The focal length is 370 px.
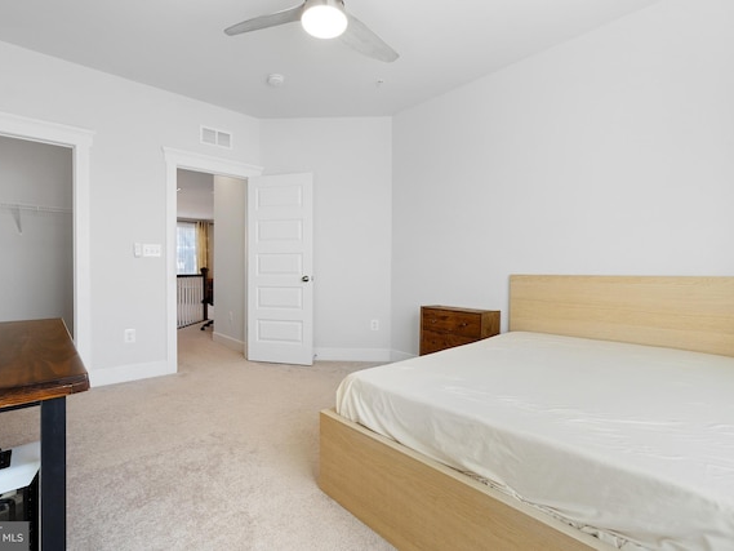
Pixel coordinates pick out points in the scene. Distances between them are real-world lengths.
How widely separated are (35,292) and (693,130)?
5886mm

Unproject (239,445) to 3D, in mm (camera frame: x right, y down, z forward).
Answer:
(-710, 945, 2035)

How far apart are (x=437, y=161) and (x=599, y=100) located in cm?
135

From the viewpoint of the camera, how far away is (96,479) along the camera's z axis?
1.68 m

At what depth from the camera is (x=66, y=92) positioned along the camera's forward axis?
2862mm

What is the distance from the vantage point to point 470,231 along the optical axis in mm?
3325

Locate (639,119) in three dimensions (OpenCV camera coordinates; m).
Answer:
(1.70, -0.98, 2.40)

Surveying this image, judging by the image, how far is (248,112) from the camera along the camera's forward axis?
3876 mm

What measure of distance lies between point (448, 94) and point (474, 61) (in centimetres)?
53

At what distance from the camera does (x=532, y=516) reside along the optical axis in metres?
0.96

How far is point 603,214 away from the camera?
2.55 m

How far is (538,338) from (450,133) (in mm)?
2018

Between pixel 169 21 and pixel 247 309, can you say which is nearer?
pixel 169 21

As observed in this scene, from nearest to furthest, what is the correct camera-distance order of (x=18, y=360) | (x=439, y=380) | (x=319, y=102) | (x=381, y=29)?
(x=18, y=360), (x=439, y=380), (x=381, y=29), (x=319, y=102)

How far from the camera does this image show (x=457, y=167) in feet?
11.2

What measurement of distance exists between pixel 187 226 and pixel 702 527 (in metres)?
10.5

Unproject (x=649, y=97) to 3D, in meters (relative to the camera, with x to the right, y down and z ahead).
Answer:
(1.73, -1.10, 2.36)

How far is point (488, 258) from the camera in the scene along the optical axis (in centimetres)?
319

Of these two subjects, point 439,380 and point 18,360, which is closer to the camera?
point 18,360

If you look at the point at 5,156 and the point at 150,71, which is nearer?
the point at 150,71

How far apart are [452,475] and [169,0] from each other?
292cm

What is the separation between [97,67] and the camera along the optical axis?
2963 millimetres

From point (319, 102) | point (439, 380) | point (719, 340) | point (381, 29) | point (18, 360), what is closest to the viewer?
point (18, 360)
